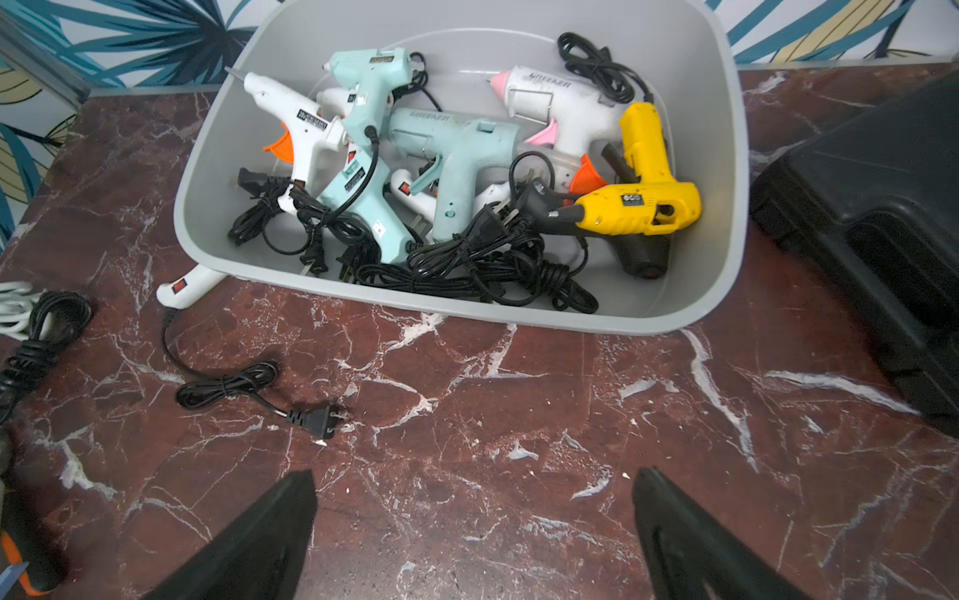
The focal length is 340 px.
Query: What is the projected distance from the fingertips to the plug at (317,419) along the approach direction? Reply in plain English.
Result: Moving straight along its axis, the tool tip reaches the level of the plug at (317,419) after 15.7 cm.
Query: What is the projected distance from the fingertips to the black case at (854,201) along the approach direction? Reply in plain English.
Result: Moving straight along its axis, the tool tip reaches the level of the black case at (854,201) after 20.0 cm.
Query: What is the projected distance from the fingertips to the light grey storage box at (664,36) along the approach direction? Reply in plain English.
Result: Moving straight along its axis, the tool tip reaches the level of the light grey storage box at (664,36) after 34.1 cm.
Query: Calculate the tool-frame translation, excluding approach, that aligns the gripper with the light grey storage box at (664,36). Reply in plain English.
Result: To center the light grey storage box at (664,36) on the tool axis, the gripper moves 18.7 cm right and 15.3 cm up.
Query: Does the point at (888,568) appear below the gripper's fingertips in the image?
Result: Yes.
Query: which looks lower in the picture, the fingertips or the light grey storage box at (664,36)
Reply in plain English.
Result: In the picture, the fingertips appear lower than the light grey storage box at (664,36).
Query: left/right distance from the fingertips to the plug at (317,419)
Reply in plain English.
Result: The lateral move that lines the hand up with the plug at (317,419) is 13.8 cm left.
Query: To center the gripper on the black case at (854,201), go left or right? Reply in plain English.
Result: In the photo, the black case at (854,201) is found to the right of the gripper.
